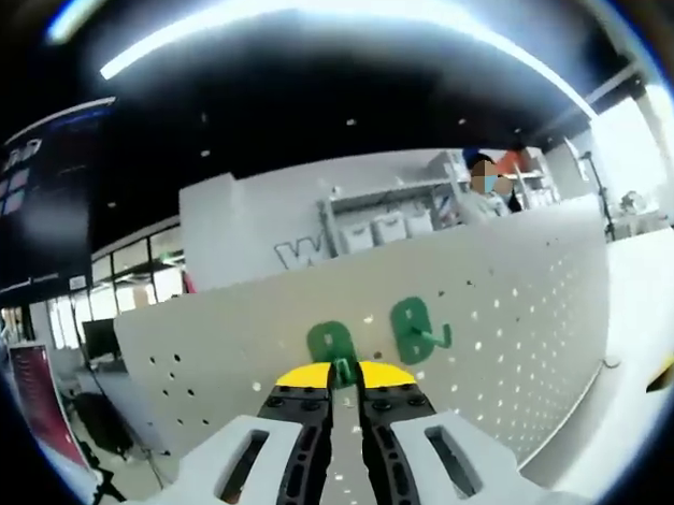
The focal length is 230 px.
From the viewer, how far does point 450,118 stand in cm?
230.3

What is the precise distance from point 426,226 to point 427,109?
4.598 feet

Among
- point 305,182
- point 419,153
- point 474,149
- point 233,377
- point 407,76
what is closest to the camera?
point 233,377

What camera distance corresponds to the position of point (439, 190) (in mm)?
2586

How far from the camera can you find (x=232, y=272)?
2308 mm

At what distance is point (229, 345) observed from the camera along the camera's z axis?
117 millimetres

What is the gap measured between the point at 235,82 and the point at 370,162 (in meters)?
1.90

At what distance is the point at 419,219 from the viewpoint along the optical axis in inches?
87.46

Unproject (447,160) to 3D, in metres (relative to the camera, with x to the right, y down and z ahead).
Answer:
(1.322, -1.108, 2.358)

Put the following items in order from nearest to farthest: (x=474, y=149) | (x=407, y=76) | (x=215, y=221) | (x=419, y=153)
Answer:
1. (x=407, y=76)
2. (x=215, y=221)
3. (x=419, y=153)
4. (x=474, y=149)

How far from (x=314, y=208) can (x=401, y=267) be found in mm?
2564

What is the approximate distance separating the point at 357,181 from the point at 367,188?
0.15 m

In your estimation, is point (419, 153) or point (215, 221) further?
point (419, 153)

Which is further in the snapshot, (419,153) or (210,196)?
(419,153)

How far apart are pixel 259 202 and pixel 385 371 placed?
2.75 m

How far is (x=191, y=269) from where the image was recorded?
221.3cm

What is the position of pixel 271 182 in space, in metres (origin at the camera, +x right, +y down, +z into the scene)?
(-0.805, -0.863, 2.636)

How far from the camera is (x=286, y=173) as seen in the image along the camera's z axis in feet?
8.73

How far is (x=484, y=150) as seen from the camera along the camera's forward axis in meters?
3.04

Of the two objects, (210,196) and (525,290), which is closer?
(525,290)

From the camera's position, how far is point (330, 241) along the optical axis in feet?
8.36

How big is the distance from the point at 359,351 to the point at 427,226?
2.32m

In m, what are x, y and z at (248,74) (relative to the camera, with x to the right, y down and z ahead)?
(-0.722, -1.444, 1.334)
